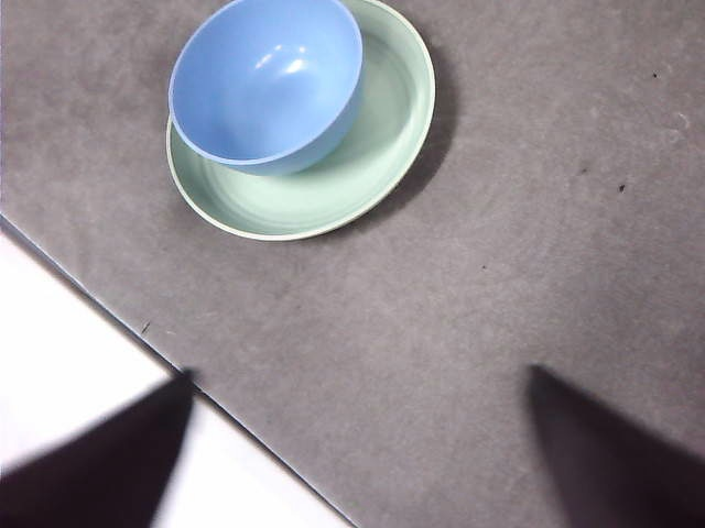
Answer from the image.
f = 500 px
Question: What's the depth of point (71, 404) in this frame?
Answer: About 35.2 centimetres.

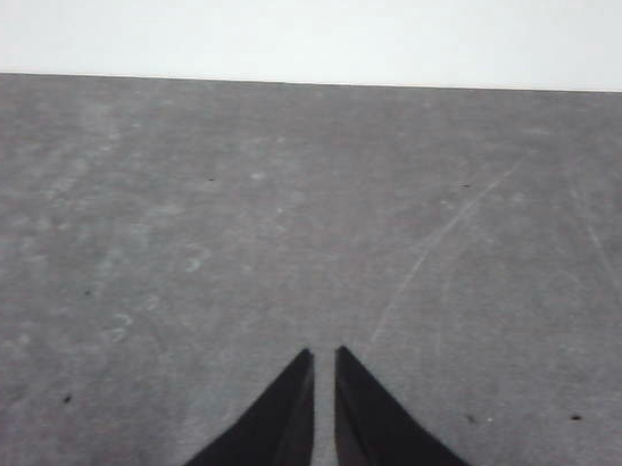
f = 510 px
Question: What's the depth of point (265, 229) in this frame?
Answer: About 39.0 centimetres.

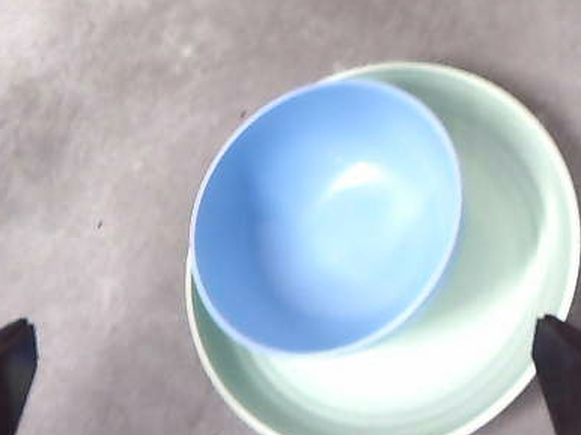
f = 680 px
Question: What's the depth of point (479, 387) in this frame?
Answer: About 30.7 centimetres.

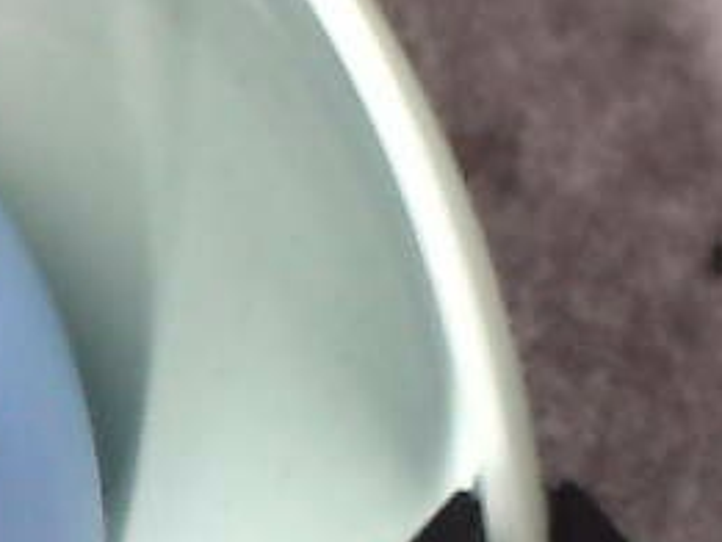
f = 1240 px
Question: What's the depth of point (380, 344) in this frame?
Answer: About 13.0 centimetres.

